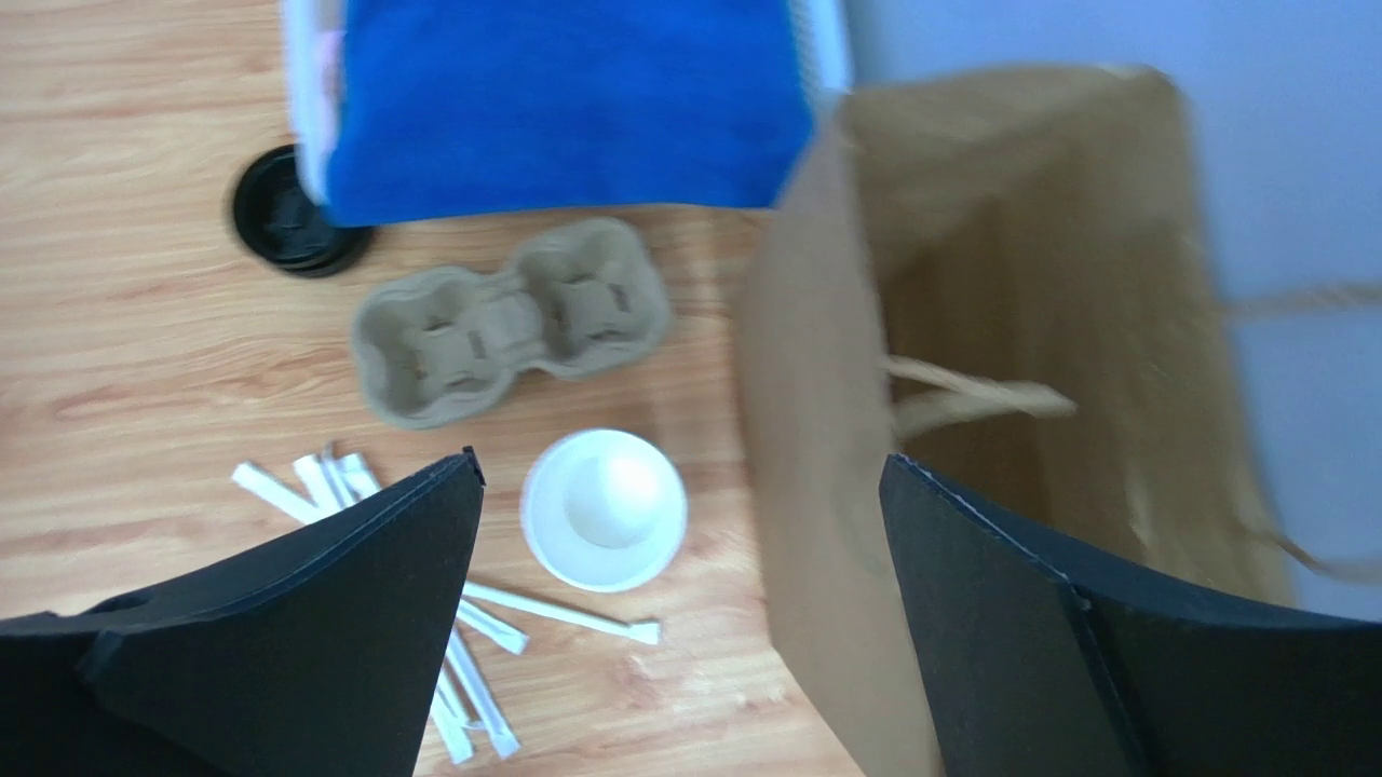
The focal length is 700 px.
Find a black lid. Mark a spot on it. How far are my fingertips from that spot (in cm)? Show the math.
Where the fingertips would meet: at (679, 466), depth ≈ 14.9 cm
Black lid: at (285, 230), depth ≈ 49.4 cm
Forward = object depth − fingertip depth = 49.4 − 14.9 = 34.5 cm
Right of the fingertips ≈ -28.3 cm
Down from the fingertips ≈ -12.8 cm
Distance = √(forward² + right² + down²) = √(34.5² + (-28.3)² + (-12.8)²) = 46.4 cm
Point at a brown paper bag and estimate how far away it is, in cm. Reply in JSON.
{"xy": [986, 251], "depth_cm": 36.9}
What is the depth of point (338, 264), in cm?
50.0
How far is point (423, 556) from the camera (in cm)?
11.6
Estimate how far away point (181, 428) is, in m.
0.504
